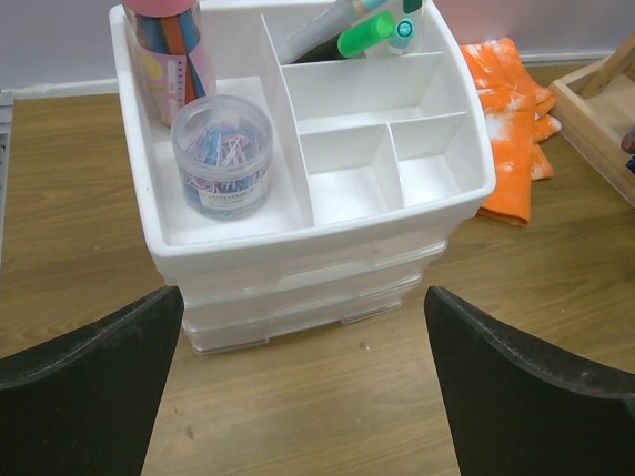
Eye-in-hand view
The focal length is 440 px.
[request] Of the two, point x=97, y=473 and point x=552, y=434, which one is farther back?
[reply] Point x=97, y=473.
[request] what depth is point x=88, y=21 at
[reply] ~21.0 inches.
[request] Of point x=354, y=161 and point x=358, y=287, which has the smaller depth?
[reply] Point x=354, y=161.
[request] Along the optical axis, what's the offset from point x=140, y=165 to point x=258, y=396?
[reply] ~7.4 inches.
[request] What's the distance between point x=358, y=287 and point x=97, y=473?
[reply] ~12.5 inches.
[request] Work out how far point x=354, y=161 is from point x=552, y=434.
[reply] ~10.3 inches.
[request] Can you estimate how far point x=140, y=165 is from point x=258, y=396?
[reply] ~10.9 inches.
